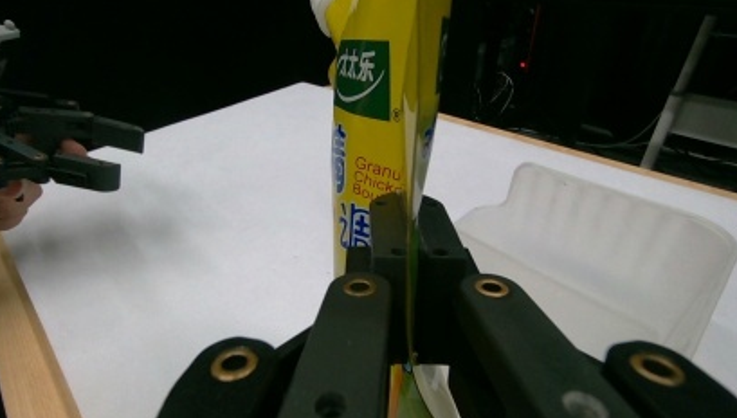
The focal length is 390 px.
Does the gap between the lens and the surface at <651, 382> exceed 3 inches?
no
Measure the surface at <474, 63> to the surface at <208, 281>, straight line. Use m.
roughly 1.496 meters
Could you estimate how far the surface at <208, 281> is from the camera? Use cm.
roughly 31.8 centimeters
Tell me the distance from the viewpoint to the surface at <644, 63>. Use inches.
roughly 57.7 inches
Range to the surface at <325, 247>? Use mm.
roughly 344 millimeters
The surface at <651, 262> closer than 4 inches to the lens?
no
